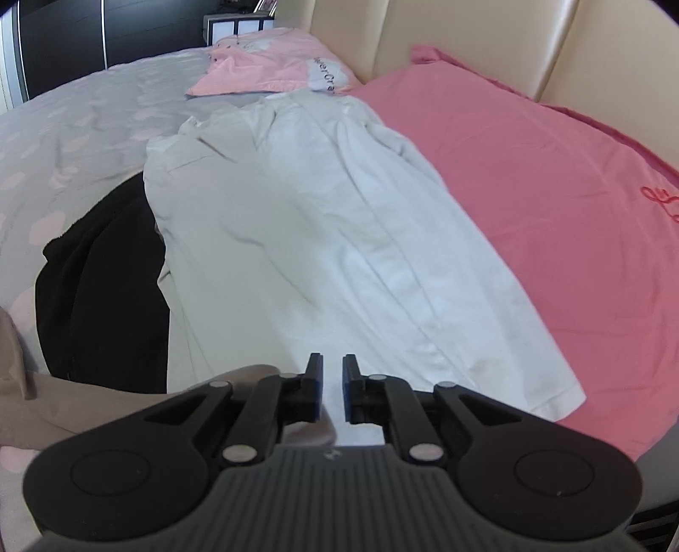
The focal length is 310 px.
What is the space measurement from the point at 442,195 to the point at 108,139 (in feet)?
2.06

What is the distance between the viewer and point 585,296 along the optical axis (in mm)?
196

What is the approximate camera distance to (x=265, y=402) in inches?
3.06

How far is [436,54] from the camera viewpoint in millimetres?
472

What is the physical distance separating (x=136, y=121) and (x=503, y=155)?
27.36 inches

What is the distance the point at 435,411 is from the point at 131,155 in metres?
0.58

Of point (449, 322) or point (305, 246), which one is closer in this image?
point (449, 322)

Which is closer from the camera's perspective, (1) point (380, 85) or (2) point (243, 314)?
(2) point (243, 314)

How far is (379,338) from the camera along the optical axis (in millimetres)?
216

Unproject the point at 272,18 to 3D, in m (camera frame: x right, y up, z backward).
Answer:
(-0.309, 1.350, -1.154)

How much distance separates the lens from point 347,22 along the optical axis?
699 millimetres

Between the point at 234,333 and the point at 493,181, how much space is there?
257mm

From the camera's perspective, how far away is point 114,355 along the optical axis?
0.701 ft

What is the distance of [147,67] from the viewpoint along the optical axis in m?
0.84

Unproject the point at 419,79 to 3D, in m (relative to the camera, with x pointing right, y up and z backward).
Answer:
(0.128, 0.309, -0.391)

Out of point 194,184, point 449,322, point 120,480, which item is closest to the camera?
point 120,480

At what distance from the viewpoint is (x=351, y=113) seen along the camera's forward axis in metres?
0.34

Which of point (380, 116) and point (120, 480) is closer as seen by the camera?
point (120, 480)

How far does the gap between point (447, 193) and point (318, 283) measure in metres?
0.14

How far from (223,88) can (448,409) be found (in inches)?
32.54

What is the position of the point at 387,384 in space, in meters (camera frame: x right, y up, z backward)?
(0.016, -0.029, -0.092)

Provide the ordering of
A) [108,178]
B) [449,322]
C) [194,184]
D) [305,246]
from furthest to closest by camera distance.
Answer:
[108,178], [194,184], [305,246], [449,322]

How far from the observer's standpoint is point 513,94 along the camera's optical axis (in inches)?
13.10
